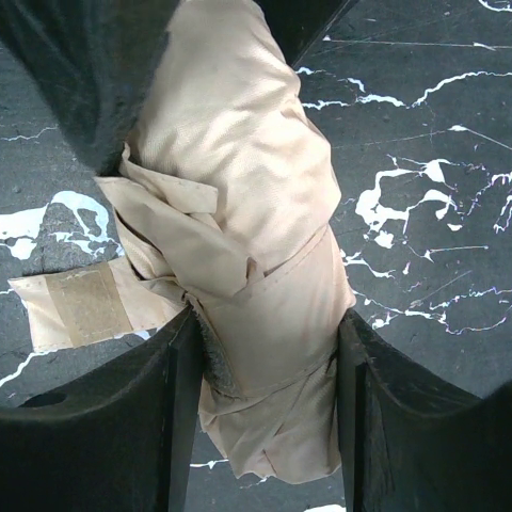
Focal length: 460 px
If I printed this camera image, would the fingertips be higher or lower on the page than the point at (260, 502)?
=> Higher
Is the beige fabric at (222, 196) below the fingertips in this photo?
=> No
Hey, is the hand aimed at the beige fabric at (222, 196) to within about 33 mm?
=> No
